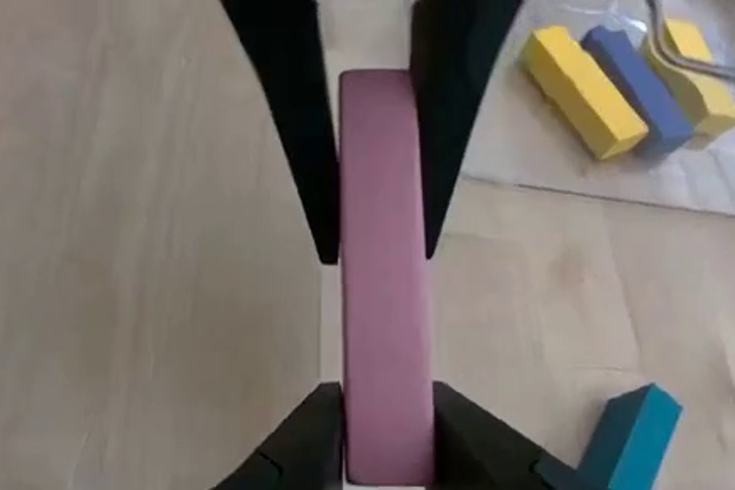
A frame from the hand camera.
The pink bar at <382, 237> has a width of 0.014m.
